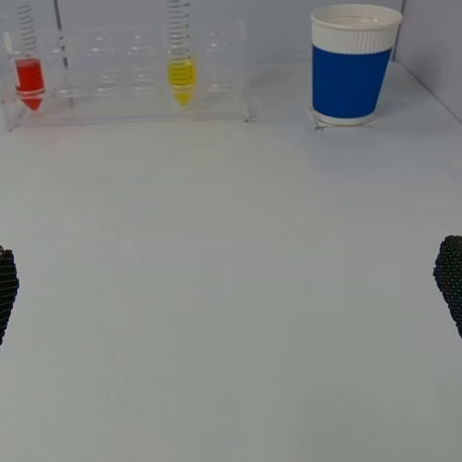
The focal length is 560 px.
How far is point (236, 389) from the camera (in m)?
0.276
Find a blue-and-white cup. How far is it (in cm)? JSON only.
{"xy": [355, 28], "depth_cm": 45.4}
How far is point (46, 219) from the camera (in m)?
0.409
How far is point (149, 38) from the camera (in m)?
0.658
